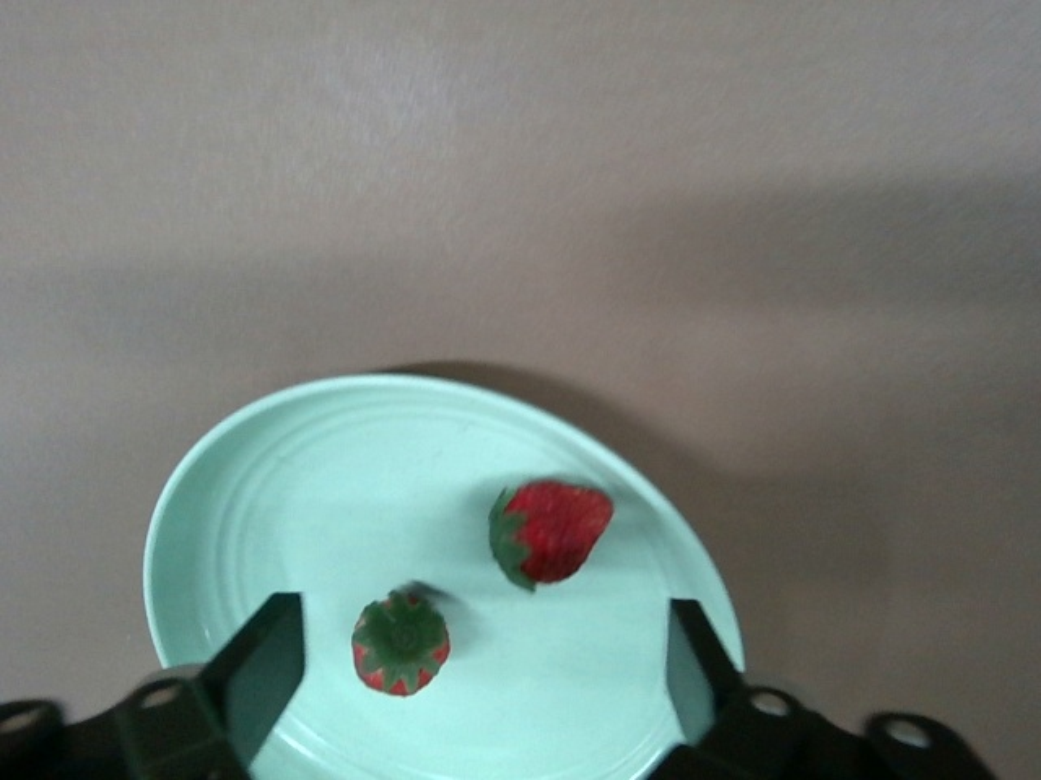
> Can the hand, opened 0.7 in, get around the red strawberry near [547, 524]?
No
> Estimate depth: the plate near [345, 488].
Around 21.1 cm
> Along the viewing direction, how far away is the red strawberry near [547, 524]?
Around 17.7 cm
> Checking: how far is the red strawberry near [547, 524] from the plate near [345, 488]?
Around 7.5 cm
